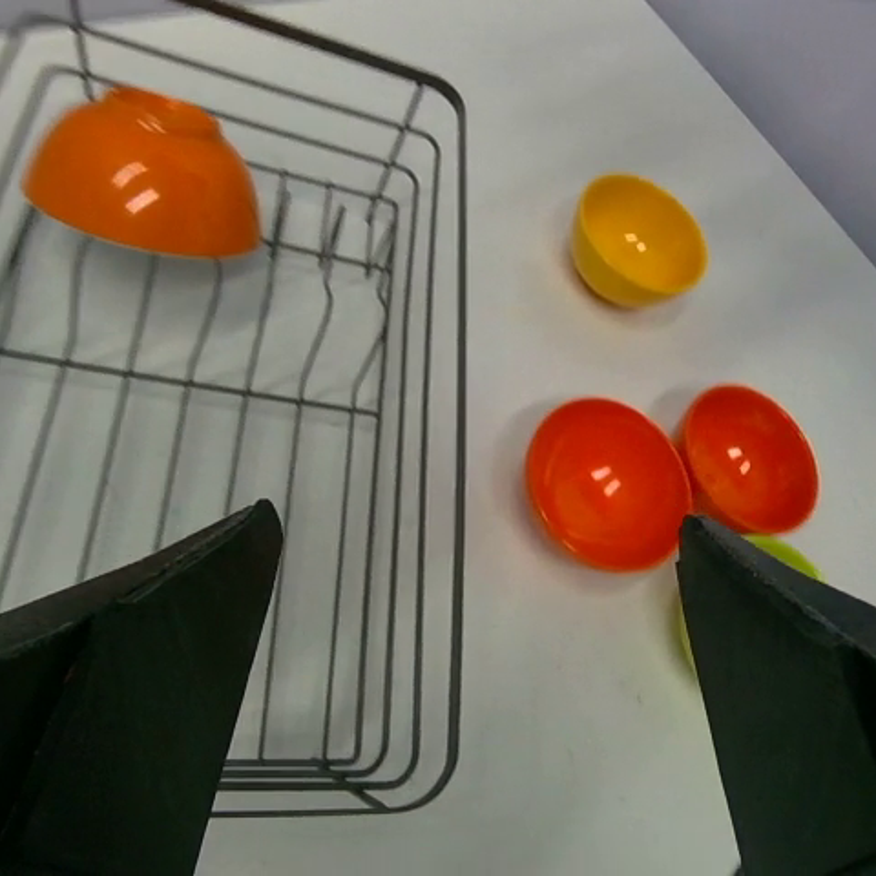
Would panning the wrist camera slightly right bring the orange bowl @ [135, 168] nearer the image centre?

no

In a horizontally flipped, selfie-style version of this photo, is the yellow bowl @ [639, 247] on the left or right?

left

